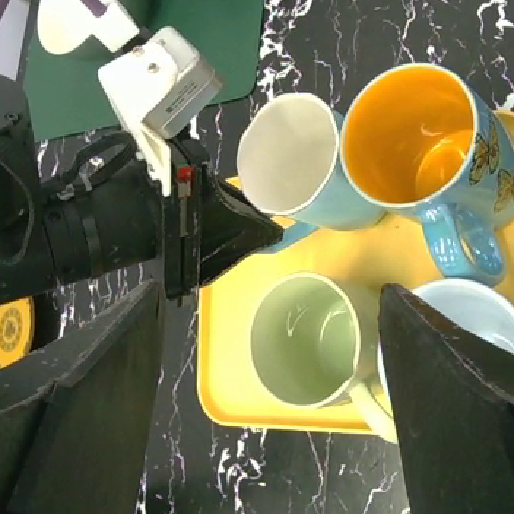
Q1. Which border of the frame, left or right, lies nearest the yellow tray at <380, 254>?
A1. right

Q2. Is the yellow tray at <380, 254> closest to the right or left edge of the photo?
A2. right

